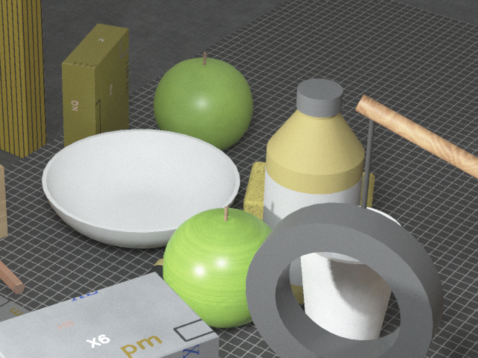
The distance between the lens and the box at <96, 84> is 1.103 m.
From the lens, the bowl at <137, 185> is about 1.115 m away.
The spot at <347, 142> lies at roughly 0.955 m from the camera.
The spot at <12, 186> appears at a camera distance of 1.116 m.
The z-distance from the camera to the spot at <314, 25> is 1.382 m.
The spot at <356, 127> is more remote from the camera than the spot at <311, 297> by 0.278 m.
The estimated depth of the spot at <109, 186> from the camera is 1.109 m.
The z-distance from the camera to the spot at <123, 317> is 0.719 m.
